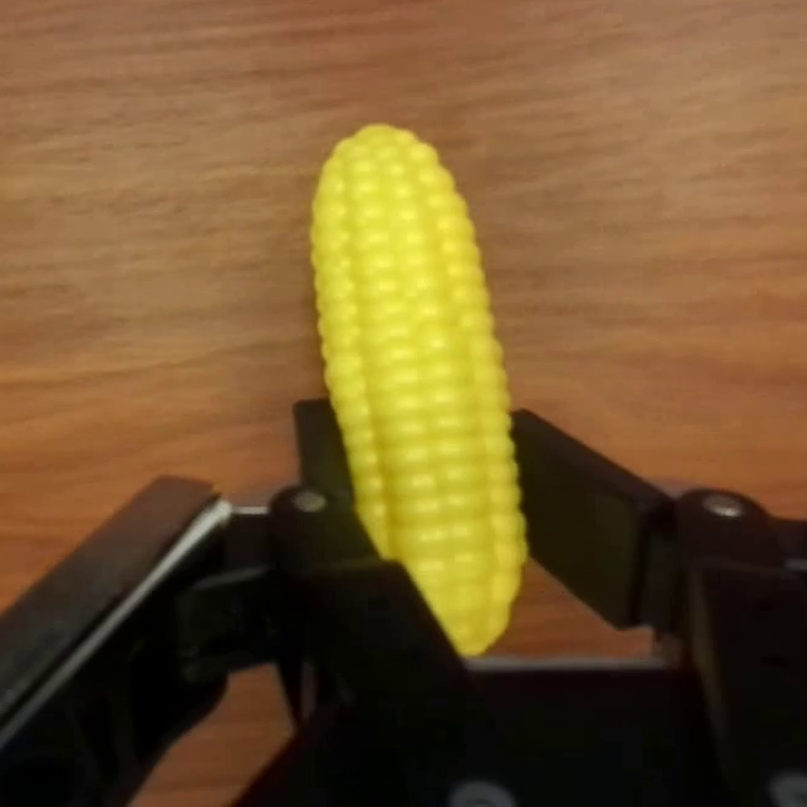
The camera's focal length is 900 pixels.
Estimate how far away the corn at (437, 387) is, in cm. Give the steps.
Physical size ≈ 3.1 cm
Endpoints: (331, 403), (507, 378)
Apparent size = √((507 − 331)² + (403 − 378)²) = 178 px
Depth = focal length × physical size ÷ apparent size = 900 × 3.1 ÷ 178 = 15.7 cm
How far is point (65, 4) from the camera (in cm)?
20.4
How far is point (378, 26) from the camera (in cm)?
20.3
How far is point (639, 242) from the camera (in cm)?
19.9
